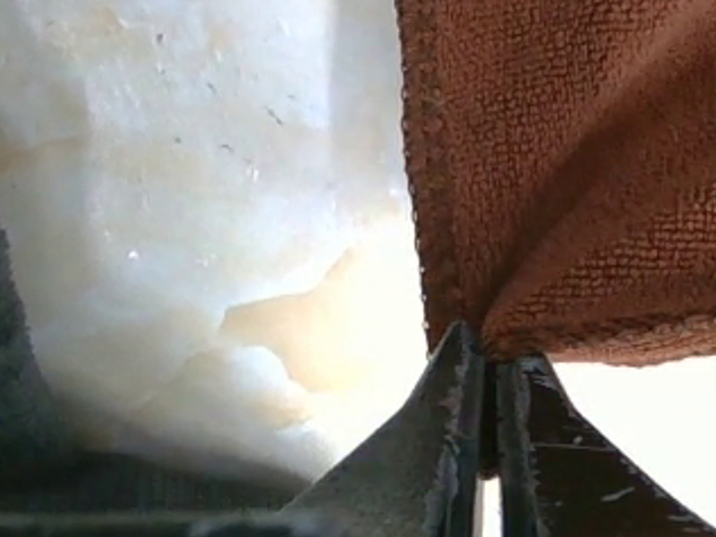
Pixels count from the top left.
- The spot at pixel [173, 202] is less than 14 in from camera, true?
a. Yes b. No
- a. Yes
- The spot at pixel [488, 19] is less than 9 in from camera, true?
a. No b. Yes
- b. Yes
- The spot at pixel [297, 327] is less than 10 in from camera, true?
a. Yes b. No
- a. Yes
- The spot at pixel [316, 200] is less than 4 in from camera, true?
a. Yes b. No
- b. No
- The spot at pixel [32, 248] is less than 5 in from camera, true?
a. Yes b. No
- b. No
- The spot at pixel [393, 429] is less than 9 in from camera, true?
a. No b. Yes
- b. Yes
